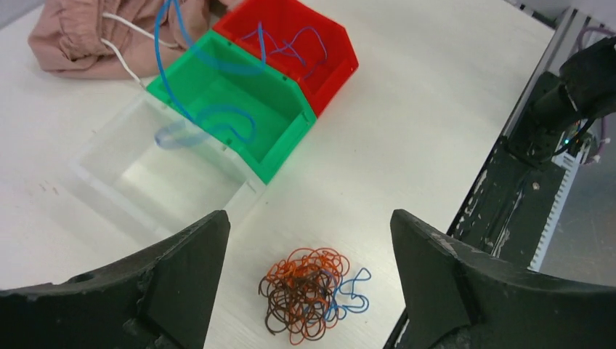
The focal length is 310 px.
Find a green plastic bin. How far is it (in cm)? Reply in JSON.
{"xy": [264, 92], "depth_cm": 44.4}
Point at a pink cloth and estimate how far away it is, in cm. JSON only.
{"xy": [71, 54], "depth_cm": 41.2}
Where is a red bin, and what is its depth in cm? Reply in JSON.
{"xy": [322, 68], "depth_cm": 50.0}
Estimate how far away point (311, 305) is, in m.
0.370
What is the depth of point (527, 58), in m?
0.576
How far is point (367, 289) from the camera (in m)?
0.400
